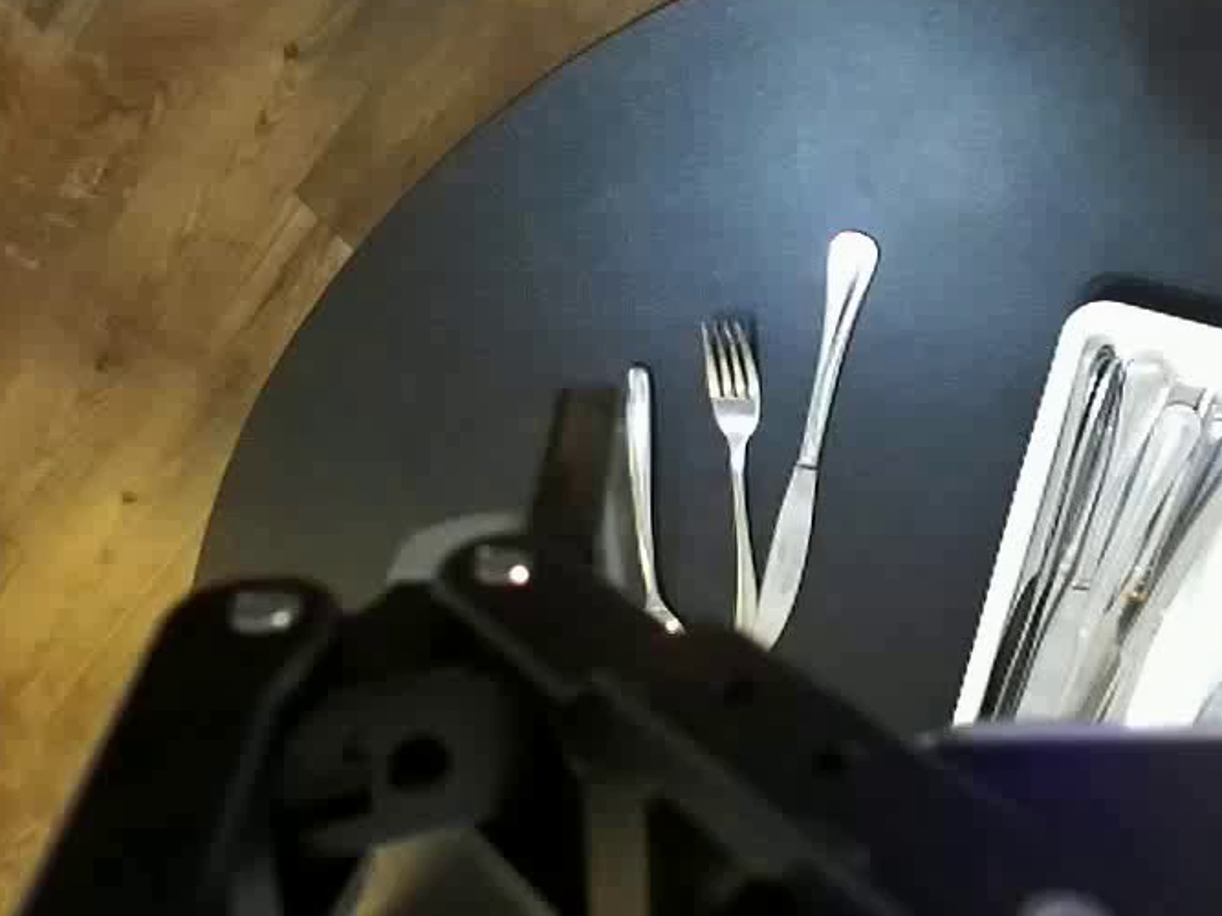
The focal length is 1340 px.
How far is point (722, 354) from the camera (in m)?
0.657
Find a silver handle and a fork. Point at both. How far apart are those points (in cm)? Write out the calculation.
Silver handle: pixel (849, 248), depth: about 63.3 cm
Fork: pixel (733, 385), depth: about 65.9 cm
Offset across the image: about 8.6 cm
Depth offset = 65.9 - 63.3 = 2.6 cm
Total distance = sqrt(offset across the image^2 + depth offset^2) = sqrt(8.6^2 + 2.6^2) = 9.0 cm
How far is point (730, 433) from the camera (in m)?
0.665
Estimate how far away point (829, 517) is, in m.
0.662
